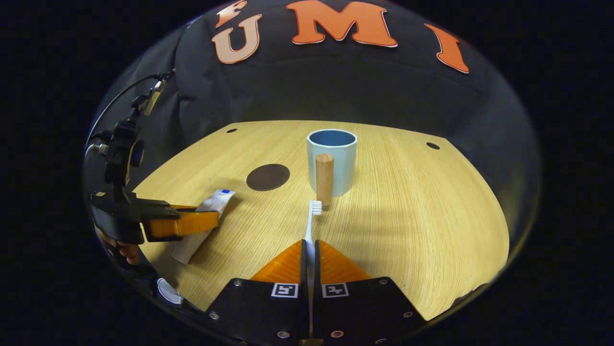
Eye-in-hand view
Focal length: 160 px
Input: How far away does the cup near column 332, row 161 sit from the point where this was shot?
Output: 7.0 in
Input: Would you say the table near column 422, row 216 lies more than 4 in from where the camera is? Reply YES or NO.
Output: YES
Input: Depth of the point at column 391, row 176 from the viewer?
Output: 11.4 in
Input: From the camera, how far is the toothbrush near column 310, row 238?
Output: 5.7 in
